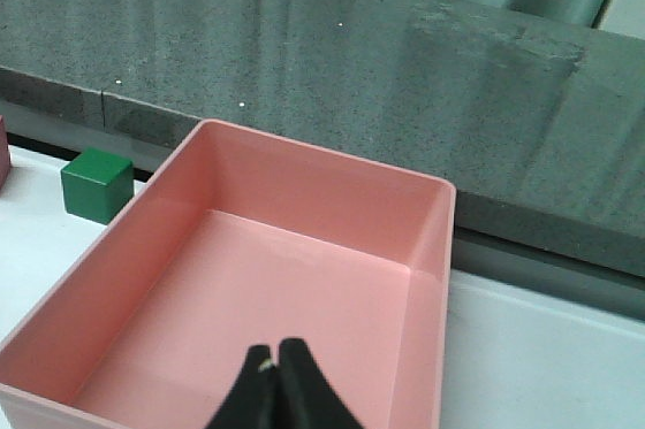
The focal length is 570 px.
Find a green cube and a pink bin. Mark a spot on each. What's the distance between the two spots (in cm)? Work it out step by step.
Green cube: pixel (98, 179), depth ≈ 52.5 cm
Pink bin: pixel (262, 237), depth ≈ 56.0 cm
Gap in the image plane ≈ 16.0 cm
Depth gap = 56.0 - 52.5 = 3.5 cm
Distance = sqrt(gap in the image plane^2 + depth gap^2) = sqrt(16.0^2 + 3.5^2) = 16.4 cm
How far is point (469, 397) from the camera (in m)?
0.451
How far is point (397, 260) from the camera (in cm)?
55.6
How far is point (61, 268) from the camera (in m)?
0.502
